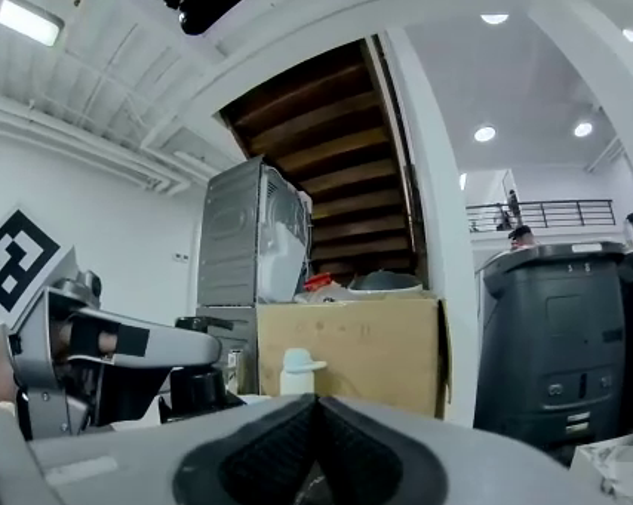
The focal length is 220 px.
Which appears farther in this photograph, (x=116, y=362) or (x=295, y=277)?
(x=295, y=277)

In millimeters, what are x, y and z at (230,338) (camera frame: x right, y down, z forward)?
(-444, 435, 1048)

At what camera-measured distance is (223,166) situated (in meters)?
2.410

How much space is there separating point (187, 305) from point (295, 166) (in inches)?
84.19

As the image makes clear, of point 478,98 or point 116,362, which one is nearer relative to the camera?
point 116,362

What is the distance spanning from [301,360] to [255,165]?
1101mm

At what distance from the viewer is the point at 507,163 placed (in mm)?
4470

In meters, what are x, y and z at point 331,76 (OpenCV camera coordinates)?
(0.106, -1.265, 1.412)

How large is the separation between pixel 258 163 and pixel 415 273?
2.012 metres

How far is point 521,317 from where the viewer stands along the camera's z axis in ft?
1.963

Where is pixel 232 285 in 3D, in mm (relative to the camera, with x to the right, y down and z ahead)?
(-442, 165, 1117)

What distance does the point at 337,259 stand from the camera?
2737 mm

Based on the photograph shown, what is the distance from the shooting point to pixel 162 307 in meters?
2.282

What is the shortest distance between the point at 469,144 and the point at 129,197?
6779mm

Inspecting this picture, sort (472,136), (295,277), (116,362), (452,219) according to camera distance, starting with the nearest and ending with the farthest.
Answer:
1. (116,362)
2. (452,219)
3. (295,277)
4. (472,136)

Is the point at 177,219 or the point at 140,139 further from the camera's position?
the point at 177,219

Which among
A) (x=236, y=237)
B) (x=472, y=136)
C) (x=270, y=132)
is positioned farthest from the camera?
(x=472, y=136)

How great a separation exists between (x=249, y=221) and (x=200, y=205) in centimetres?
228.7

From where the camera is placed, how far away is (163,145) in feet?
6.426

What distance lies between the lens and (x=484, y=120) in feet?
13.217

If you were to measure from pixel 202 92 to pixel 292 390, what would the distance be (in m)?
1.944

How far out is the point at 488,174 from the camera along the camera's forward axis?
16.663 ft

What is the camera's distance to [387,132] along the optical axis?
161.5 cm
